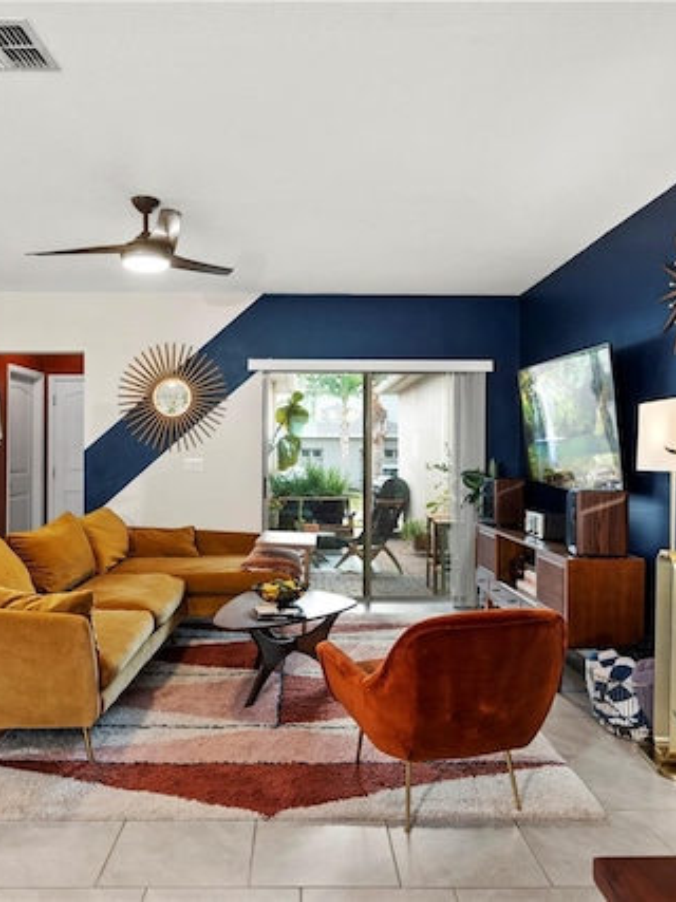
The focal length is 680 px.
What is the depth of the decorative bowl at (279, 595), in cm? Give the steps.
Edge pixels: (253, 589), (304, 591)
Real size ≈ 27.2 cm
Apparent size = √((304 − 253)² + (591 − 589)²) = 51 px
Distance = focal length × real size ÷ apparent size = 680 × 27.2 ÷ 51 = 362.7 cm
